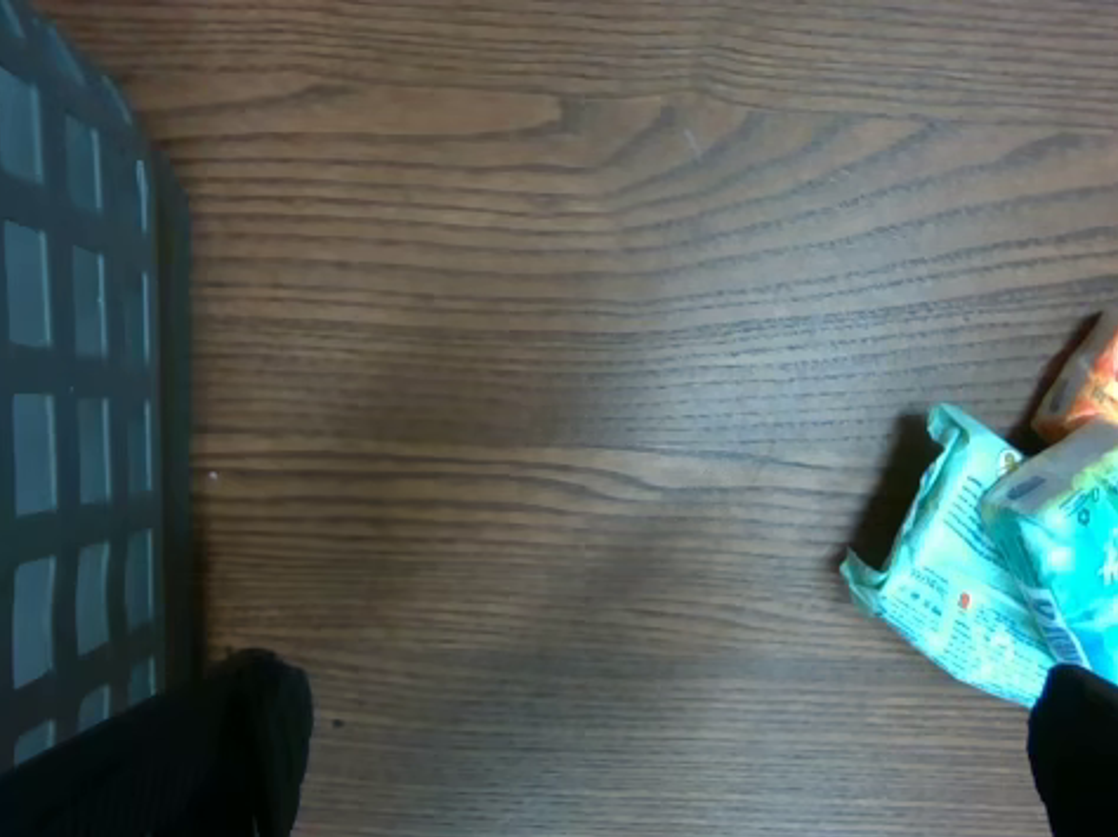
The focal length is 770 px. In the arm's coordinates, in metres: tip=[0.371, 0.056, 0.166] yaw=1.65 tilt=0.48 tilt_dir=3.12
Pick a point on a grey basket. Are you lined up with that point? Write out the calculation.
Grey basket: pixel (43, 201)
Spot straight below the gripper: (636, 532)
Offset right in the image: about -0.133 m
Offset up in the image: about 0.084 m
Image right, in the arm's axes = (cos(yaw), sin(yaw)) = (cos(1.65), sin(1.65)) = (-0.079, 0.997)
Image up, in the arm's axes = (-sin(yaw), cos(yaw)) = (-0.997, -0.079)
Move = offset right * image right + offset up * image up = -0.133 * (-0.079, 0.997) + 0.084 * (-0.997, -0.079) = (-0.073, -0.139) m
Goal = tip + move = (0.371, 0.056) + (-0.073, -0.139) = (0.298, -0.083) m
Length of the move = sqrt((-0.073)^2 + (-0.139)^2) = 0.157 m
Lined up (within 0.02 m)? 0.157 >= 0.02, so no
